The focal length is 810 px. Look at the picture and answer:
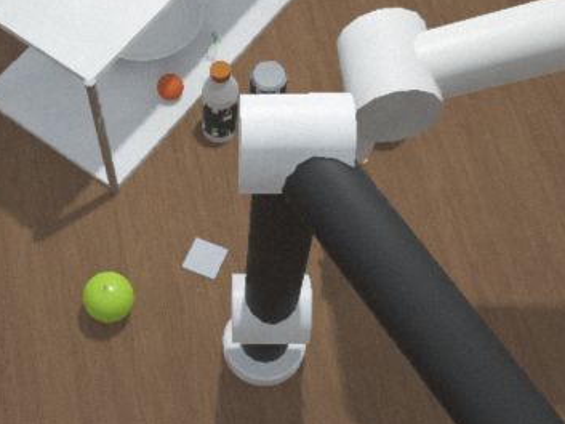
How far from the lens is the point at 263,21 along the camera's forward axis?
1400mm

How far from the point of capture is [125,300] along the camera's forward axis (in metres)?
1.106

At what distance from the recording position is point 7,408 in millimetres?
1071

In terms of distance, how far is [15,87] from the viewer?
1.309 meters

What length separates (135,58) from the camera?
1.320 metres

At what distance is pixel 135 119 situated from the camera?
1295 millimetres

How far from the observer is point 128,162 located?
125.7 cm

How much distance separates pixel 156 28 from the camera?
4.515 ft

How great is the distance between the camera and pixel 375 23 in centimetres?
88.6
